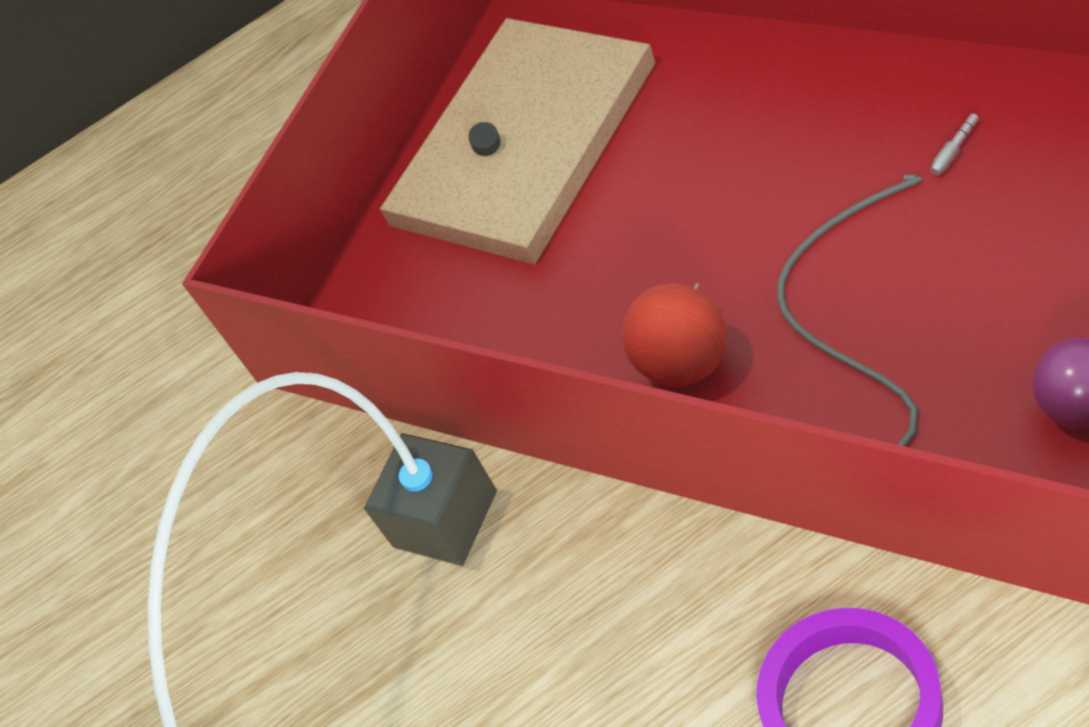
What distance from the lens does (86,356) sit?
1150 mm

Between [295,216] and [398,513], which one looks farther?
[295,216]

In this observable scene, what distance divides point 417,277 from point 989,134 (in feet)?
1.331

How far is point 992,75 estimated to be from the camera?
3.486ft

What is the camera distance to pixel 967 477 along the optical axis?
0.778 m

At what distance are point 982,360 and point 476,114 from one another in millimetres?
421

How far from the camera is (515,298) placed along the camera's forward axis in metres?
1.066

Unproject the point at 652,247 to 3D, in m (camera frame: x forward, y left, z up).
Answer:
(1.058, -0.075, 0.080)

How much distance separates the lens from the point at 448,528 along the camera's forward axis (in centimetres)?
93.1

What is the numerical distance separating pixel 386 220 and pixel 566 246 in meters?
0.143

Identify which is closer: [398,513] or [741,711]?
[741,711]

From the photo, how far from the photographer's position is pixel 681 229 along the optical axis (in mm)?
1060

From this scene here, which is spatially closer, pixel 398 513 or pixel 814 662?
pixel 814 662

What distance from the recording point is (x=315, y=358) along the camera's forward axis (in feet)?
3.300

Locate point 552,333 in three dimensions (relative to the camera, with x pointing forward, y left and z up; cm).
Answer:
(104.0, -0.5, 2.0)

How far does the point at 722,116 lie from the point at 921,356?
25.6 cm

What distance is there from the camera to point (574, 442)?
0.945 metres
